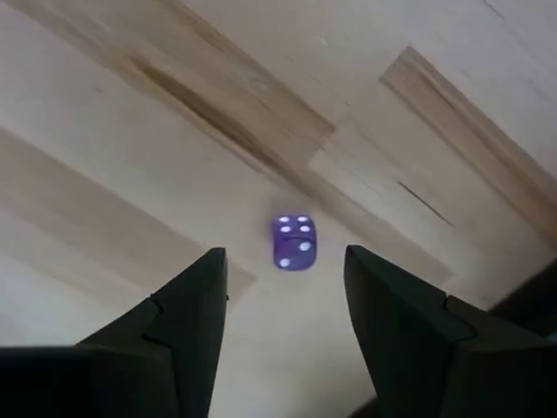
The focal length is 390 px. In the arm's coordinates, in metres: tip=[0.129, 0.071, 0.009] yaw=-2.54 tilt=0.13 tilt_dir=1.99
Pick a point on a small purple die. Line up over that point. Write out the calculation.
Small purple die: at (295, 234)
Spot straight below the gripper: (294, 249)
Gap right in the picture: about 0.001 m
Gap up in the picture: about 0.004 m
Picture right, in the arm's axes = (cos(yaw), sin(yaw)) = (cos(-2.54), sin(-2.54)) = (-0.824, -0.566)
Picture up, in the arm's axes = (-sin(yaw), cos(yaw)) = (0.566, -0.824)
Move = gap right * picture right + gap up * picture up = 0.001 * (-0.824, -0.566) + 0.004 * (0.566, -0.824) = (0.001, -0.004) m
Target = tip + move = (0.129, 0.071) + (0.001, -0.004) = (0.130, 0.067) m
Length of the move = sqrt(0.001^2 + (-0.004)^2) = 0.004 m
Lined up before the move (within 0.02 m)? 0.004 < 0.02, so yes
